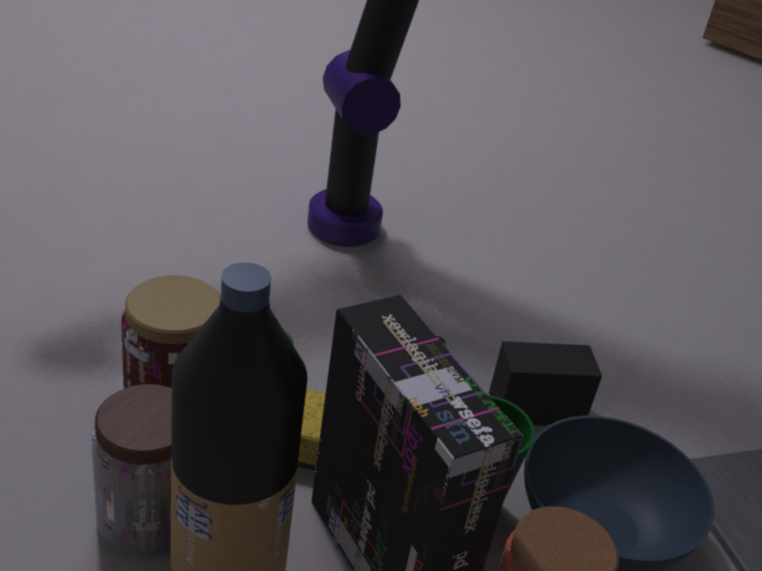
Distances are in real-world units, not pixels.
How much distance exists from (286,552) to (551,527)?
197mm

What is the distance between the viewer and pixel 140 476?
72.4cm

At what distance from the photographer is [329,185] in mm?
1171

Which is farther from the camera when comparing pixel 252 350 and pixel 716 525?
pixel 716 525

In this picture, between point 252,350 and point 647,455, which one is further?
point 647,455

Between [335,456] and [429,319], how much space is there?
0.337 m

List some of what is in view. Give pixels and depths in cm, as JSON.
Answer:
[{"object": "bowl", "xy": [623, 487], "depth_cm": 90.1}, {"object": "box", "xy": [408, 447], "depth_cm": 66.6}]

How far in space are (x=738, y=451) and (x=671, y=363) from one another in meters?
0.136

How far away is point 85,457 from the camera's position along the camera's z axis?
2.818 ft

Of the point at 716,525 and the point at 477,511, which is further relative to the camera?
the point at 716,525

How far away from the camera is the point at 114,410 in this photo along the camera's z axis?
2.445 feet

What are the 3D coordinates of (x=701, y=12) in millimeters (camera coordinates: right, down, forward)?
(708, -604, 2126)

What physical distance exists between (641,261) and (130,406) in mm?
741

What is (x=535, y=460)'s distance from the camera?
2.863ft

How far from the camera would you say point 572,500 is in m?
0.888

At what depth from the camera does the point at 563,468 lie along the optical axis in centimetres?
89.9

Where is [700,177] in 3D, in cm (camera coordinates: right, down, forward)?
(48.8, -16.5, 146.9)

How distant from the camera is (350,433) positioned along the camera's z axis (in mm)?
748
